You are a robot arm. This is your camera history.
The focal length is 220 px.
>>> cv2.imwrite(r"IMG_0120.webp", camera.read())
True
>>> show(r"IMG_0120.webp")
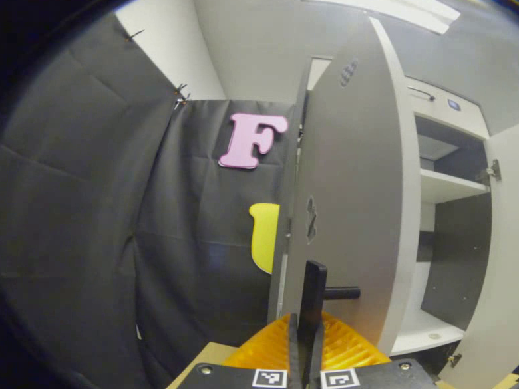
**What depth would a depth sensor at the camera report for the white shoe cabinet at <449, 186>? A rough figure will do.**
The camera is separated from the white shoe cabinet at <449, 186> by 116 millimetres.

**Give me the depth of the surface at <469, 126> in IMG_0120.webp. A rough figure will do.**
The surface at <469, 126> in IMG_0120.webp sits 102 millimetres from the camera.

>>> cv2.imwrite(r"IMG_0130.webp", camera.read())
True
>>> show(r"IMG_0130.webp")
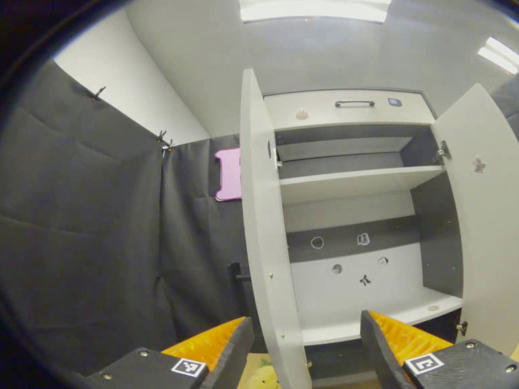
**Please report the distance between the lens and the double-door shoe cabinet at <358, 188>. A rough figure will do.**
The range from the camera to the double-door shoe cabinet at <358, 188> is 194 millimetres.

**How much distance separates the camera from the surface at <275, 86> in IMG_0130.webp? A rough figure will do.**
Looking through the camera, the surface at <275, 86> in IMG_0130.webp is about 755 millimetres away.

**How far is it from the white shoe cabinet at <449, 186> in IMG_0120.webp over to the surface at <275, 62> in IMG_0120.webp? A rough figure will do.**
The surface at <275, 62> in IMG_0120.webp lies at a distance from the white shoe cabinet at <449, 186> in IMG_0120.webp of about 768 millimetres.

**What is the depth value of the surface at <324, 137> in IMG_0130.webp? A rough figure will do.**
The scene depth at the surface at <324, 137> in IMG_0130.webp is 195 millimetres.

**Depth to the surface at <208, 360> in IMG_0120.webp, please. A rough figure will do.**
The surface at <208, 360> in IMG_0120.webp lies at roughly 170 millimetres from the camera.

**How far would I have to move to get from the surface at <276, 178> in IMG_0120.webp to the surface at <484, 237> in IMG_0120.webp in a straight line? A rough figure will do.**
As the crow flies, the surface at <276, 178> in IMG_0120.webp to the surface at <484, 237> in IMG_0120.webp is 242 millimetres.

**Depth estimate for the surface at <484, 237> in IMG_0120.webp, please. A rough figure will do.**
The distance between the lens and the surface at <484, 237> in IMG_0120.webp is 93 millimetres.

